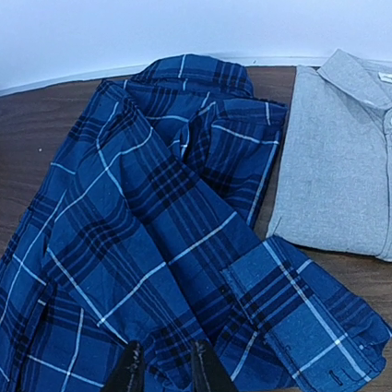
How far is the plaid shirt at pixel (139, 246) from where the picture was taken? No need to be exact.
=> Close to 27 centimeters.
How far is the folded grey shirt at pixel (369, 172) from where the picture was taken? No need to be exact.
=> Close to 26 centimeters.
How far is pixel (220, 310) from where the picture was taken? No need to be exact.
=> Close to 26 centimeters.
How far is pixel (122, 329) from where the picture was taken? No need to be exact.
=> Close to 26 centimeters.
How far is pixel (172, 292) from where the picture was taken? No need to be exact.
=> Close to 25 centimeters.
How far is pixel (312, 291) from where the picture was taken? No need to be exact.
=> Close to 24 centimeters.
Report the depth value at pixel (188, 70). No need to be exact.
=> Close to 35 centimeters.
